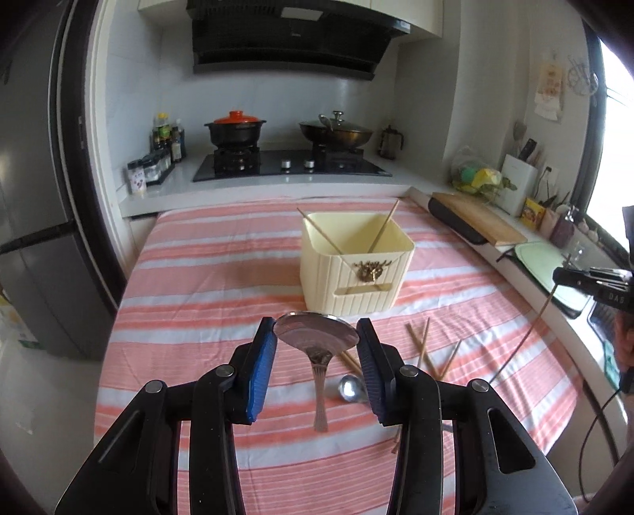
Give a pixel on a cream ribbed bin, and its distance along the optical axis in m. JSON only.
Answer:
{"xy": [355, 269], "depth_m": 0.340}

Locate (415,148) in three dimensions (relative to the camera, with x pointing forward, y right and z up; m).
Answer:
(1.078, 0.513, 0.581)

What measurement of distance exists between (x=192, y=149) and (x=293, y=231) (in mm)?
877

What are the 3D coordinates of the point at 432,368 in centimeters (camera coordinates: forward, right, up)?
(31.9, 17.9, -16.2)

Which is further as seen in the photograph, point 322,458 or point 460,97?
point 460,97

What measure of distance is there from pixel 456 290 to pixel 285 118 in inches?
44.02

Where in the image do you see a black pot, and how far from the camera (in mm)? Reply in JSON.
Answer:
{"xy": [236, 129], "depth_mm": 781}

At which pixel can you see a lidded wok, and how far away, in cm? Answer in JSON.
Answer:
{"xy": [337, 133], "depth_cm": 84.3}

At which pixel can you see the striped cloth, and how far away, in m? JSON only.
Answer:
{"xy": [206, 277], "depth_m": 0.437}

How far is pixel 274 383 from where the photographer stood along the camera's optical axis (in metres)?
0.293

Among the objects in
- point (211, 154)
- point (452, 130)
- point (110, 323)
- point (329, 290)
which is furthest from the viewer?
point (211, 154)

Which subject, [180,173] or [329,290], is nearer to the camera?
[329,290]

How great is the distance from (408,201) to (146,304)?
0.876 m

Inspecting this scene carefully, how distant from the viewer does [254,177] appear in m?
0.763

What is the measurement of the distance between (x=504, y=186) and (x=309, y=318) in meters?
1.135

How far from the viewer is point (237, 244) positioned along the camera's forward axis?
536 mm

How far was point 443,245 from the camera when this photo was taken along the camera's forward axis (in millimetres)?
621

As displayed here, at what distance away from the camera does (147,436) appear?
3.9 centimetres

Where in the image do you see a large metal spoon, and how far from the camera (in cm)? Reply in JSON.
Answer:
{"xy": [317, 337], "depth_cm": 10.3}

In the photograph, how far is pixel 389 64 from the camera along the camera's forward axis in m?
1.013

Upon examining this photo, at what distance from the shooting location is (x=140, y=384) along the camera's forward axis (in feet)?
0.811

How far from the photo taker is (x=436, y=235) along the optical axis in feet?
2.179
